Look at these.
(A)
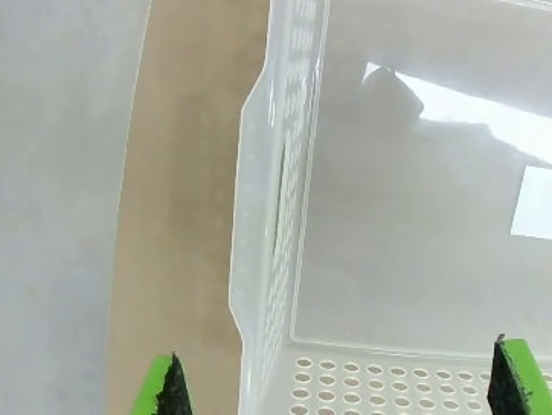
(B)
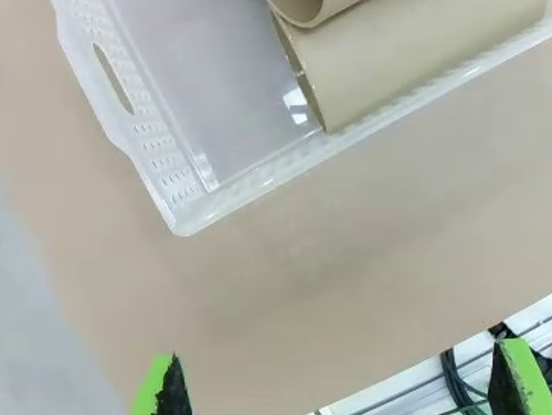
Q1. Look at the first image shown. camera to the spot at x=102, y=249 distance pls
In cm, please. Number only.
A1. 123.1

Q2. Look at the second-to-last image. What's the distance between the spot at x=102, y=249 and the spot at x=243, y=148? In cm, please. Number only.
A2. 112.8

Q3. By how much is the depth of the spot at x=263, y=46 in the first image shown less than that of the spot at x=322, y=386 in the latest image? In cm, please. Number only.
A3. 16.1

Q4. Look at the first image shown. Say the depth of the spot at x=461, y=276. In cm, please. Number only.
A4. 26.0

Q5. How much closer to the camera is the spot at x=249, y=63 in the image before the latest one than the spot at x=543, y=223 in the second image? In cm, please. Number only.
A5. 12.9

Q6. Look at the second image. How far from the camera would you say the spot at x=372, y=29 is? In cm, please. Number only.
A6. 28.3

